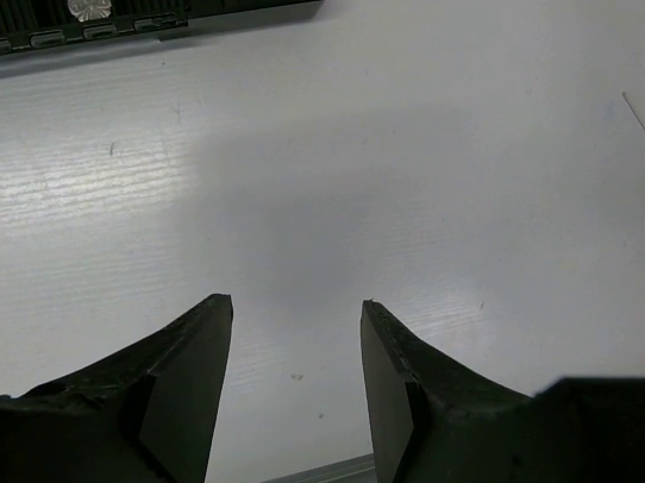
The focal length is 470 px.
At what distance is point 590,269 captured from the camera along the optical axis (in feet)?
1.355

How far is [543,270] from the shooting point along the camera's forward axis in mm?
401

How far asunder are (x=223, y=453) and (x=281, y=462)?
1.88 inches

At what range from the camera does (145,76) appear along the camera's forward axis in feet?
0.996

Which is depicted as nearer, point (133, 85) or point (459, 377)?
point (459, 377)

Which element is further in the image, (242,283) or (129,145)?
(242,283)

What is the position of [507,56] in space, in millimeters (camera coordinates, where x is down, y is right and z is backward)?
(-142, 142, -363)

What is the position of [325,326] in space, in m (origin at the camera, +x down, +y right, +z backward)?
(0.066, 0.002, -0.360)

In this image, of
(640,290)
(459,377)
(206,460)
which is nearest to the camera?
(459,377)

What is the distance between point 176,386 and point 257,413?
28.4 centimetres

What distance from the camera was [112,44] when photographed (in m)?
0.296

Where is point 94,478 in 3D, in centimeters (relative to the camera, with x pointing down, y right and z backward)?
(3.2, -3.1, -6.0)

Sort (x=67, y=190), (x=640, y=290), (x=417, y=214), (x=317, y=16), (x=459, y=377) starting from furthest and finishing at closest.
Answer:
(x=640, y=290) → (x=417, y=214) → (x=317, y=16) → (x=67, y=190) → (x=459, y=377)

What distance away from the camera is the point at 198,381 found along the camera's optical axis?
0.111 m

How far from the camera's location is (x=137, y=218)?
0.315 metres

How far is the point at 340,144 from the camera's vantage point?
1.122 feet

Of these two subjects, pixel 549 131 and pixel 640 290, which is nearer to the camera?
pixel 549 131

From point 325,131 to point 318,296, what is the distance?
122 mm

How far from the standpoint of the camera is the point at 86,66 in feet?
0.965

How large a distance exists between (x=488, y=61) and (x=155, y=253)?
28.5 cm

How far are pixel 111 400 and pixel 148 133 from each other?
27.4 centimetres

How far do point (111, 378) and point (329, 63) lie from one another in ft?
0.968

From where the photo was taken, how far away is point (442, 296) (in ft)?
1.250
